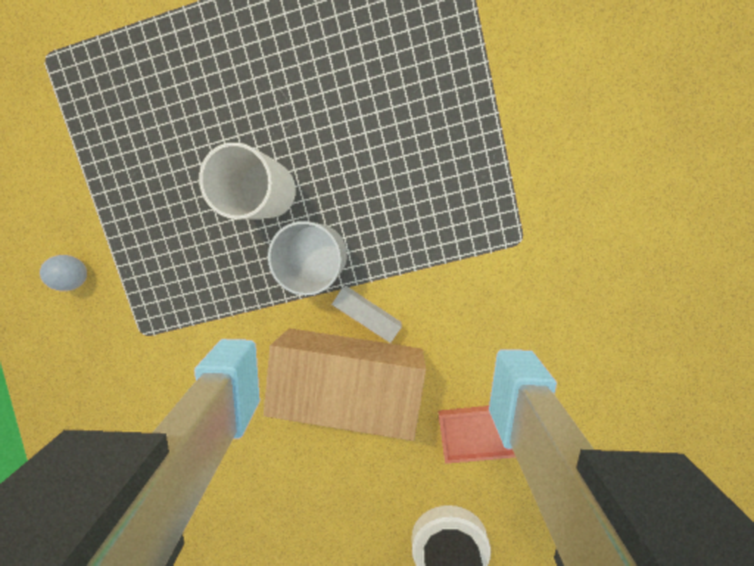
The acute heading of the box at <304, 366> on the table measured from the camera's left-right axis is 8°.
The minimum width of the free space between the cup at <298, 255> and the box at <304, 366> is 53mm.
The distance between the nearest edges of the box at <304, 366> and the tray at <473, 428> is 29mm.
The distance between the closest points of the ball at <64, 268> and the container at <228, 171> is 193mm.
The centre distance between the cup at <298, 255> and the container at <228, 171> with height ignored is 86mm.
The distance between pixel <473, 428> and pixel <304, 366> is 208mm.
